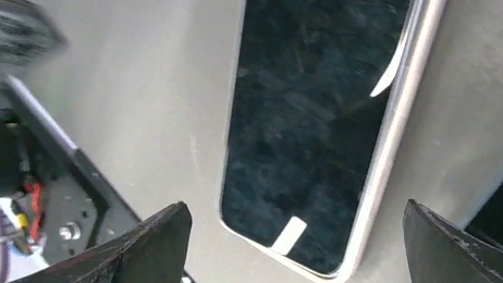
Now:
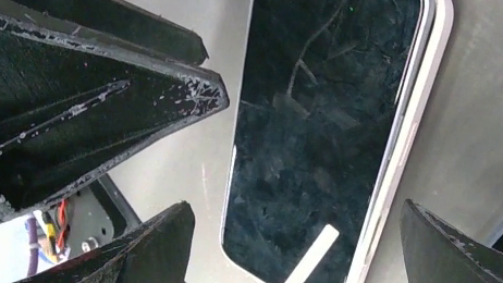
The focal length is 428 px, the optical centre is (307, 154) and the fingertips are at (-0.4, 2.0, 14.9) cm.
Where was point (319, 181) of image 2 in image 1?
[323, 137]
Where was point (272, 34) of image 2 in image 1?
out of view
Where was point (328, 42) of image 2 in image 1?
out of view
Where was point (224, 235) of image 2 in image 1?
[222, 202]
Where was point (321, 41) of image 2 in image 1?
out of view
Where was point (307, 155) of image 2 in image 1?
[309, 111]
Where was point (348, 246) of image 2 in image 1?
[353, 200]
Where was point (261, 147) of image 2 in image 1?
[261, 108]
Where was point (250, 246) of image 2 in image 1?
[250, 211]
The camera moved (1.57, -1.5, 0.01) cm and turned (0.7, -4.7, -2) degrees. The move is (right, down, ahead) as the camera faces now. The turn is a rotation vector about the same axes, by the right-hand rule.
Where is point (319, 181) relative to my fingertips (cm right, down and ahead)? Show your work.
In image 1: (323, 137)
Lens distortion: small
Corrected for the turn = (323, 137) rotated by (-0.7, 4.7, 2) degrees = (359, 143)
Parallax in x = 359 - 319 = 40 px
Pixels from centre = 359 - 307 = 52 px
Depth = (focal length * move right - pixels from centre * move ahead) / parallax = (428 * 1.57 - 52 * 0.01) / 40 = (671.96 - 0.52) / 40 = 671.44 / 40 = 16.8 cm
Right of the camera = (x - centre x) * depth / focal length = (319 - 307) * 16.8 / 428 = 0.5 cm
Down from the camera = (y - centre y) * depth / focal length = (181 - 154) * 16.8 / 428 = 1.1 cm
Offset = (right, down, depth) - fingertips = (0.5, 1.1, 16.8) - (-0.4, 2.0, 14.9) = (0.9, -0.9, 1.9) cm
Would closing now pinch that exact spot? no
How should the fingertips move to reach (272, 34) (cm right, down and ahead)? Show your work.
In image 1: out of view, so can't triangulate
Estimated depth ~ 16.9 cm
Right of the camera = (x - centre x) * depth / focal length = (272 - 307) * 16.9 / 428 = -1.4 cm
Down from the camera = (y - centre y) * depth / focal length = (34 - 154) * 16.9 / 428 = -4.7 cm
Offset = (right, down, depth) - fingertips = (-1.4, -4.7, 16.9) - (-0.4, 2.0, 14.9) = (-1.0, -6.7, 2.0) cm
Would closing now pinch that exact spot? no
